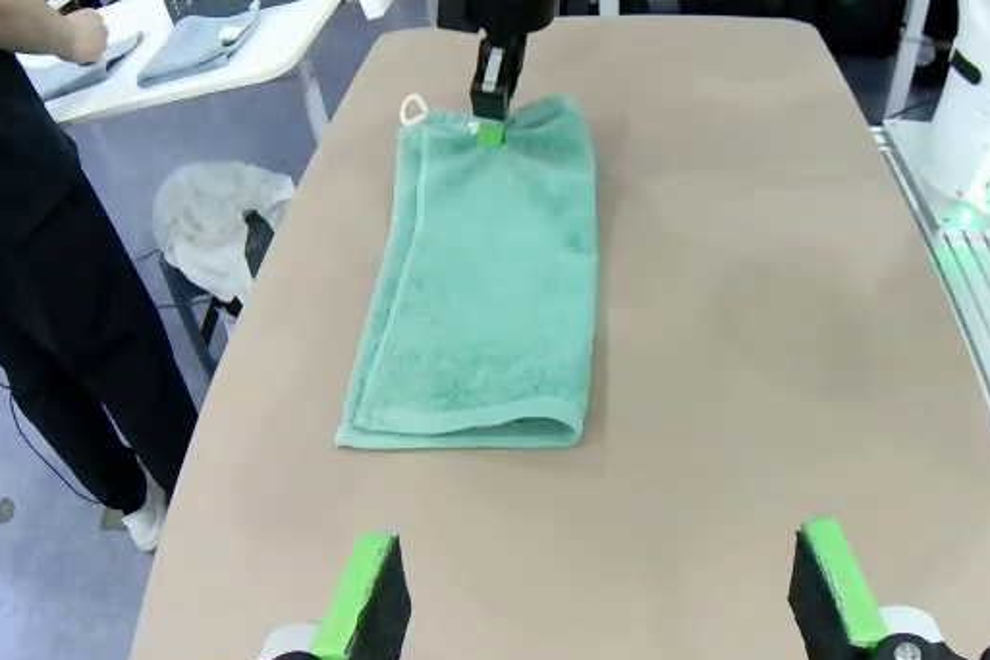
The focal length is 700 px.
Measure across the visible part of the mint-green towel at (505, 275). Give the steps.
True size ≈ 18.1 cm
Endpoints: (381, 269), (595, 281)
Size in the image = √((595 - 381)² + (281 - 269)²) = 214 px
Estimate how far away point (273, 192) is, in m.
1.371
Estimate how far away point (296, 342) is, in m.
0.527
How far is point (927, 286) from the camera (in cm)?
54.5
